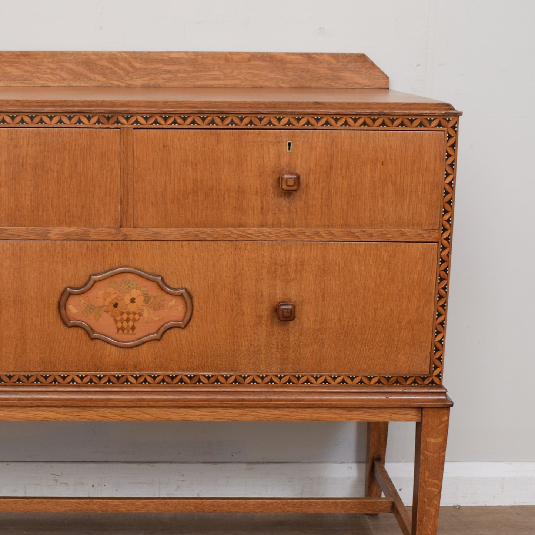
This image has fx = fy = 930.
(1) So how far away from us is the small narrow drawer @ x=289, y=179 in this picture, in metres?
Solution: Approximately 1.714 m.
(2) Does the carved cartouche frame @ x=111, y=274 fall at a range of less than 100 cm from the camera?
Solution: no
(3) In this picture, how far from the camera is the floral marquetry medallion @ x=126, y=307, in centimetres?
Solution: Estimated at 176.5 cm.
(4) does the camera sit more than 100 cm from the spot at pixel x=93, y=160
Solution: yes
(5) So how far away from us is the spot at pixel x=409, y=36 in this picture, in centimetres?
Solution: The camera is 228.7 cm from the spot at pixel x=409, y=36.
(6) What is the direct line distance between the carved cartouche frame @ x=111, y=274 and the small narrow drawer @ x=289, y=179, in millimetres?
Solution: ~377 mm
